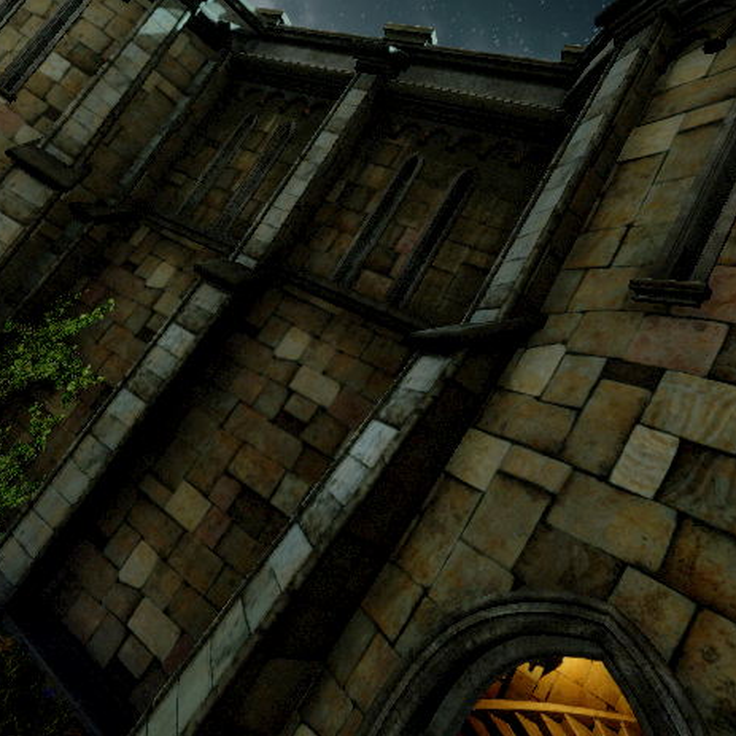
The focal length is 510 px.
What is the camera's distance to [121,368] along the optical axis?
804cm

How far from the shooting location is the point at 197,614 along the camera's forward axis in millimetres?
6160

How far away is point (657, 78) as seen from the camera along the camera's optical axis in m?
5.19

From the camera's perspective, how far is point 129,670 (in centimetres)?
611

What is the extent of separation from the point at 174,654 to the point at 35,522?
8.37 ft

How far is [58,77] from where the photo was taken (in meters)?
8.89

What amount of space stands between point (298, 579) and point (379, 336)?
148 inches

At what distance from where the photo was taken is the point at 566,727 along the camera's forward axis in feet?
31.5

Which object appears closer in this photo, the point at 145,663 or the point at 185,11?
the point at 145,663

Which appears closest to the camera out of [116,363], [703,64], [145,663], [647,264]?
[647,264]

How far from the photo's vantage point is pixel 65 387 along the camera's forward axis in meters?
8.18

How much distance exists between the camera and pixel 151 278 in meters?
8.69

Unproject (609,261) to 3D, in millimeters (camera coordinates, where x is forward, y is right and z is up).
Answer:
(4413, 2099, 937)

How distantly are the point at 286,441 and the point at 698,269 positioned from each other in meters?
4.93

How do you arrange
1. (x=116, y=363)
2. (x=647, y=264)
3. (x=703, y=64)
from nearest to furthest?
1. (x=647, y=264)
2. (x=703, y=64)
3. (x=116, y=363)

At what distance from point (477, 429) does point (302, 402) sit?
10.1ft

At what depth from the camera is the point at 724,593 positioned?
9.16 ft

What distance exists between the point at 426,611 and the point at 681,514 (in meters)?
1.81

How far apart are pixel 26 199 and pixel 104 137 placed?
186 centimetres

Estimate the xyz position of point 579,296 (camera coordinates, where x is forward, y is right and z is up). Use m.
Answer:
(4.48, 1.86, 0.64)

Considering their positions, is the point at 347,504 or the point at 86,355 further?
the point at 86,355

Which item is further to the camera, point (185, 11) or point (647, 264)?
point (185, 11)

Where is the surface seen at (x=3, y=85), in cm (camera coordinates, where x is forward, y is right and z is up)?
(872, -650, 506)
